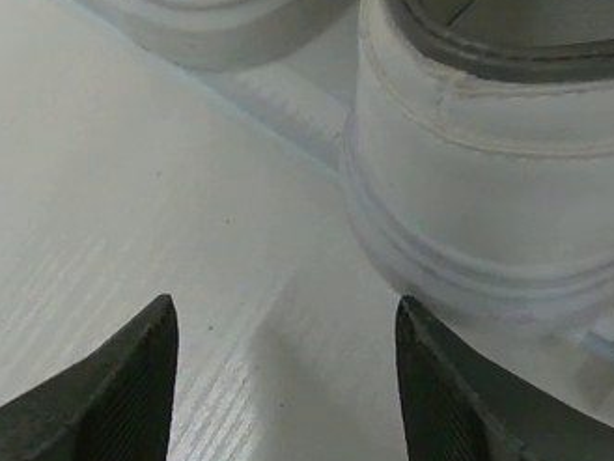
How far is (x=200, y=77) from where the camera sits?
187 mm

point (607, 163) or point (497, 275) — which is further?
point (497, 275)

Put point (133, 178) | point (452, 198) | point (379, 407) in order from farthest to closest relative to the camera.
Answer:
point (133, 178) > point (379, 407) > point (452, 198)

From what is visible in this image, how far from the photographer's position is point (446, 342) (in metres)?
0.119

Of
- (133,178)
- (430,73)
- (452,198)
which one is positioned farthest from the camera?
(133,178)

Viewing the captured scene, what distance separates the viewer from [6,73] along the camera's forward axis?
0.715ft

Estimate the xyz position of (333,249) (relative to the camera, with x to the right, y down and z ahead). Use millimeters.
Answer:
(7, 5, 188)

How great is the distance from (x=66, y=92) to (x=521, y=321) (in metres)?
0.146

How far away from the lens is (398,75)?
0.316ft

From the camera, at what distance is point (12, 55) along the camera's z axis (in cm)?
21.9

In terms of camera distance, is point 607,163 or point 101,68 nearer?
point 607,163

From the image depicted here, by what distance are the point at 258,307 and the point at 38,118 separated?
3.48 inches

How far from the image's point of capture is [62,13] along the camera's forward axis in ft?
0.721

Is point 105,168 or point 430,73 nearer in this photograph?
point 430,73

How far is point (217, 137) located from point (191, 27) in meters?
0.038

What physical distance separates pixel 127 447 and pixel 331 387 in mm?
82

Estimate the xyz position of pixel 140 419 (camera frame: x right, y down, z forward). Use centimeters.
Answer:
(-2.5, 2.9, 11.2)

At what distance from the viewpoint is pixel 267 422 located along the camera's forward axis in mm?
180

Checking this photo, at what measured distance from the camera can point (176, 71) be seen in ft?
0.683

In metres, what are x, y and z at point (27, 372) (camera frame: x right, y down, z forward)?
(-0.075, 0.038, 0.193)

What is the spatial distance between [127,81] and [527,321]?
0.434ft

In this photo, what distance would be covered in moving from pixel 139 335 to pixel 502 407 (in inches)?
2.42

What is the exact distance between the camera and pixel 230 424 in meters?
0.181
